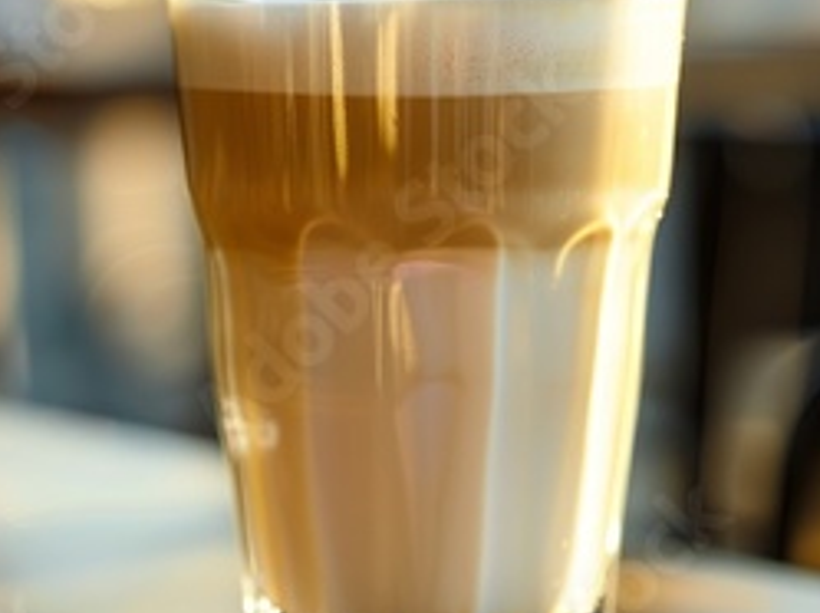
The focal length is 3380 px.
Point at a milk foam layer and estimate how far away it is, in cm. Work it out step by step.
Pixel: (433, 31)
Edge pixels: (176, 31), (676, 24)
Span in the image = √((676 − 176)² + (31 − 24)²) = 500 px
Actual span ≈ 8.3 cm
Depth = focal length × actual span ÷ span in the image = 3380 × 8.3 ÷ 500 = 56.1 cm
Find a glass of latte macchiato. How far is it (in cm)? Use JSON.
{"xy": [426, 308], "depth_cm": 57.8}
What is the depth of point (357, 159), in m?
0.567
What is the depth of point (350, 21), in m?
0.561
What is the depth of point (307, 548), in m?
0.587
